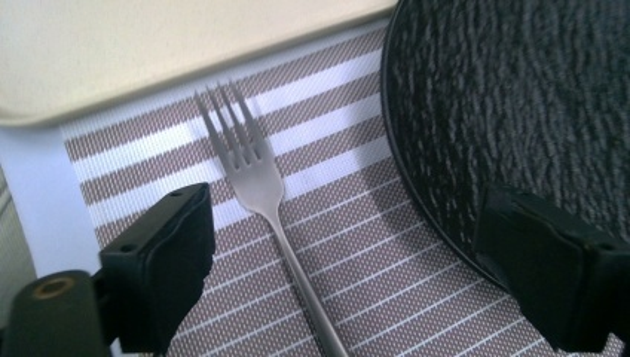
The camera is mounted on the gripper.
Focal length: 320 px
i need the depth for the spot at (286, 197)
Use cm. 16.0 cm
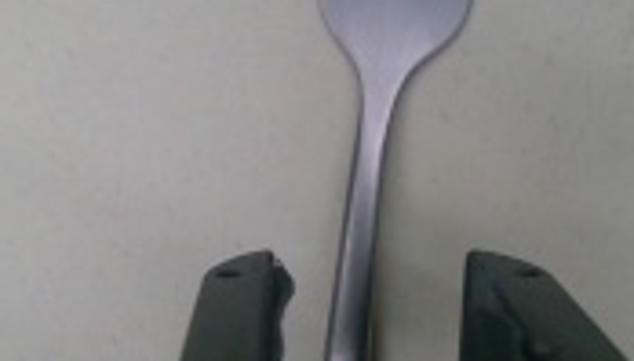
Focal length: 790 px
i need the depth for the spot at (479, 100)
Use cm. 12.5 cm
